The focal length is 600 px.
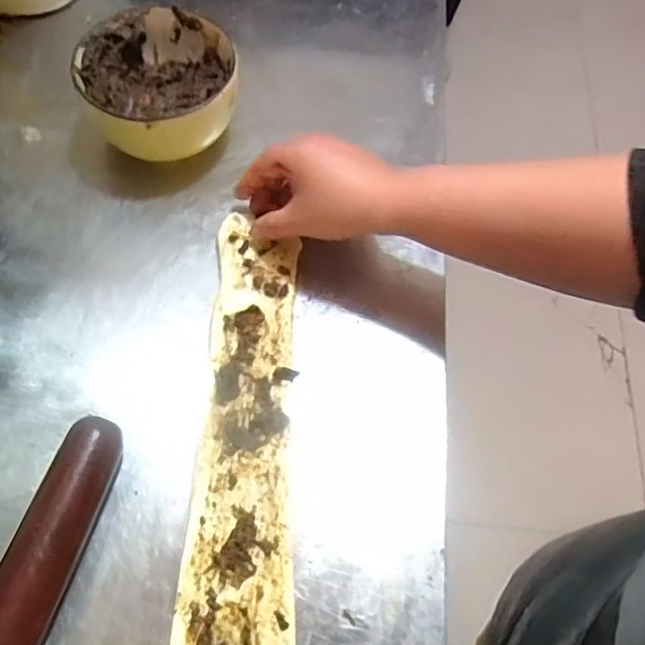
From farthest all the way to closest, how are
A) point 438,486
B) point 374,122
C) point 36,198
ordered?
point 374,122 > point 36,198 > point 438,486

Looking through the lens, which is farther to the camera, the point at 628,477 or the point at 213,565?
the point at 628,477

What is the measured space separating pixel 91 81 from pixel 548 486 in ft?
4.122

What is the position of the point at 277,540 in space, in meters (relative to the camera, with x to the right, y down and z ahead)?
(-0.029, 0.142, 0.377)

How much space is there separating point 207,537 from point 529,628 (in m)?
0.232

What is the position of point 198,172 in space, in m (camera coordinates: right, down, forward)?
(-0.108, -0.127, 0.531)

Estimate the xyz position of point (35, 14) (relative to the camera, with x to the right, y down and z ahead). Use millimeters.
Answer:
(-280, -297, 609)

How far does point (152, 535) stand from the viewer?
0.375m

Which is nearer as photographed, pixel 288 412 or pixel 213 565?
pixel 213 565

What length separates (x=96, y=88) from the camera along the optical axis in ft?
1.646

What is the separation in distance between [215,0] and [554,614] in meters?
0.625

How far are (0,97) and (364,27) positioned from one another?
357 millimetres

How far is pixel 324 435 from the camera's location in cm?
41.7

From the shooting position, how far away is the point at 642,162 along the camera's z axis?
34.7 centimetres

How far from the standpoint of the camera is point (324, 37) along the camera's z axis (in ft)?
2.034

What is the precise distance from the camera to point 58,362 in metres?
0.435

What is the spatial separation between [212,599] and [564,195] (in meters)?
0.321

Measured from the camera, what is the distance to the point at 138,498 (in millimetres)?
387

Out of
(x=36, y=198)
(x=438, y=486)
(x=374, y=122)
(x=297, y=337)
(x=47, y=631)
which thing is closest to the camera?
(x=47, y=631)

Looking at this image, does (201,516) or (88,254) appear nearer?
(201,516)

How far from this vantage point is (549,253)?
15.29 inches

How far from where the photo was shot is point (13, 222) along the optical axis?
49.2 cm

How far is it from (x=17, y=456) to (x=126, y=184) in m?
0.244
